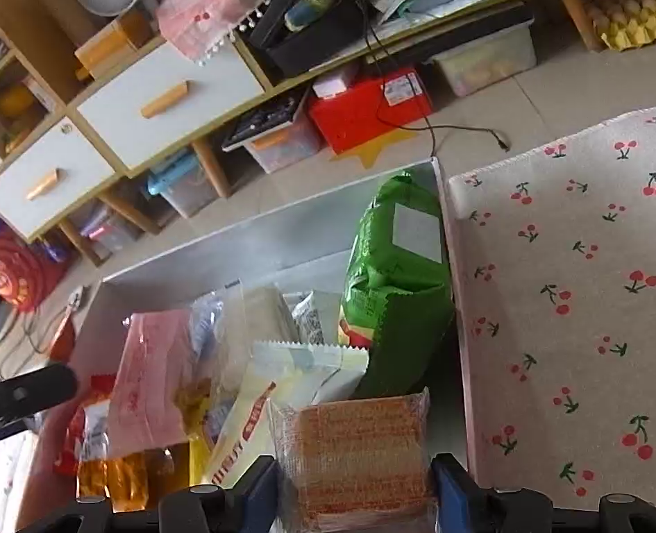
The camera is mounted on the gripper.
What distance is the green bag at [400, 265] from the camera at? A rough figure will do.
20 centimeters

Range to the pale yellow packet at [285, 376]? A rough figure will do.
21 centimeters

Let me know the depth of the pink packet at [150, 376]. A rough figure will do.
24 centimeters

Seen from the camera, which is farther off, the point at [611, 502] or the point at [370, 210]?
the point at [370, 210]

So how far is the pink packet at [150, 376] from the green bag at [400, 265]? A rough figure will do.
13 centimeters

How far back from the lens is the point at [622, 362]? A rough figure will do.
19 centimeters

